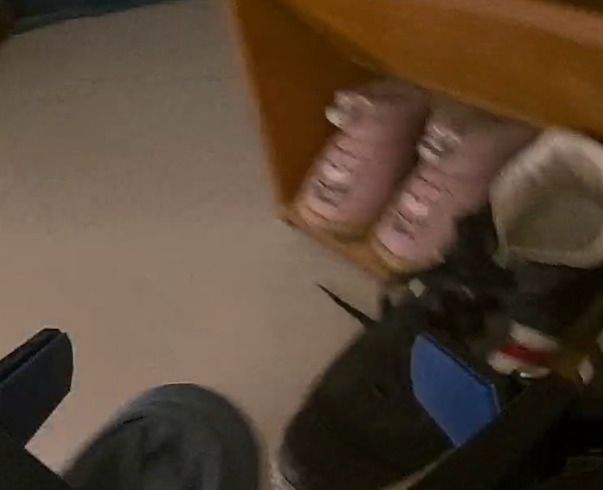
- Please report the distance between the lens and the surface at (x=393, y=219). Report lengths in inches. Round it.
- 17 inches, roughly.
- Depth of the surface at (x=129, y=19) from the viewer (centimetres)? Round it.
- Approximately 107 centimetres.
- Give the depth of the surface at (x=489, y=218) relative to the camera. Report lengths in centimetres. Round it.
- The surface at (x=489, y=218) sits about 34 centimetres away.
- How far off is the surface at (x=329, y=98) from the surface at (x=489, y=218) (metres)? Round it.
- 0.20 metres or so.
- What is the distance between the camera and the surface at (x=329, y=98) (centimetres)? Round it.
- 48 centimetres from the camera.
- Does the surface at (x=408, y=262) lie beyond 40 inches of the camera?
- No.
